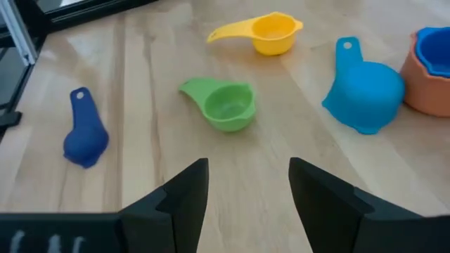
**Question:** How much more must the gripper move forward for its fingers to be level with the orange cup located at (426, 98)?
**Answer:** Roughly 12.4 centimetres

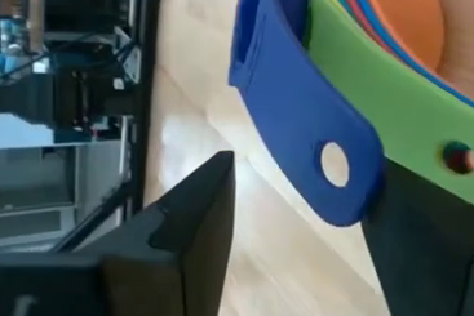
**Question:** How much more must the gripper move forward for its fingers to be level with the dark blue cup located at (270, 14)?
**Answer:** Roughly 3.0 centimetres

